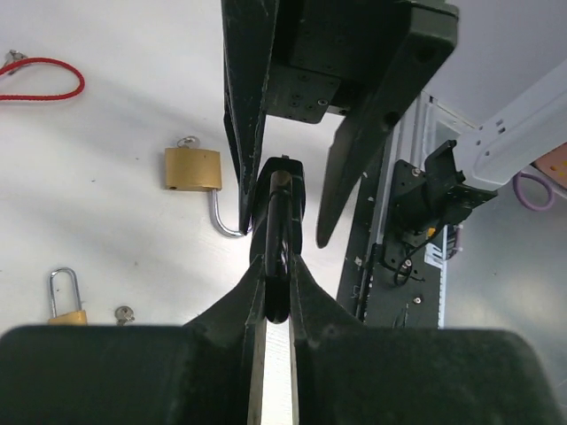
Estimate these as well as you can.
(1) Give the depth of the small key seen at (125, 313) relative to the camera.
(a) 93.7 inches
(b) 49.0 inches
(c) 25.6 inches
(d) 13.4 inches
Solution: d
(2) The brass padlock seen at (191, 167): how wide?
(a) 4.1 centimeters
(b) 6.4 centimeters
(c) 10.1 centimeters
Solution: b
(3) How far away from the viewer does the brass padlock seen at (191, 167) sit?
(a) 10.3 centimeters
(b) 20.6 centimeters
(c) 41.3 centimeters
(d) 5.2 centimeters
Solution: c
